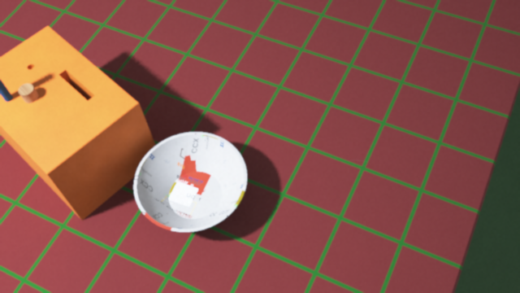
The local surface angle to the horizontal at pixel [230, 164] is 52 deg.
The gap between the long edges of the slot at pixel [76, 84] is 0.7 cm.
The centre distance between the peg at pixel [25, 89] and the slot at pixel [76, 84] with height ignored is 3.6 cm.
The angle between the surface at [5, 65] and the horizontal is 0 deg.
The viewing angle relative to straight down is 33 deg.
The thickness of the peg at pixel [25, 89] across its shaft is 1.2 cm.
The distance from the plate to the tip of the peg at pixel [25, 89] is 1.0 cm.
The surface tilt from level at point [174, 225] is 52 deg.
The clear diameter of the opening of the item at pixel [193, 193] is 8.5 cm.
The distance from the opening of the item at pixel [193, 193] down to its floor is 2.6 cm.
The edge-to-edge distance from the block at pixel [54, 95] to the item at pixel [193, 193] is 1.1 cm.
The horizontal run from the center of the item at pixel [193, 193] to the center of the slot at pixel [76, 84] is 10.8 cm.
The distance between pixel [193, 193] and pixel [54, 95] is 13.5 cm.
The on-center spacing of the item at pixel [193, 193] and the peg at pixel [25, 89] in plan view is 13.3 cm.
